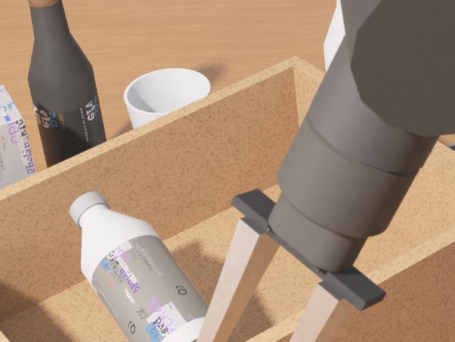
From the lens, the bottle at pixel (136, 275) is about 1009 mm away.
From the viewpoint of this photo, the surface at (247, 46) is 1510 mm away.
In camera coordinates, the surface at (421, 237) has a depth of 1165 mm.
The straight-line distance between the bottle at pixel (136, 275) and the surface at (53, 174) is 162 mm.
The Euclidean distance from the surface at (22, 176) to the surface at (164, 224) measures 145 mm.
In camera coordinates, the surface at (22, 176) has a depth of 1151 mm.
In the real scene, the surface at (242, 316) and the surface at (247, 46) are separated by 457 mm, point to point.
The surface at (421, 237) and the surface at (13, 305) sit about 355 mm from each other.
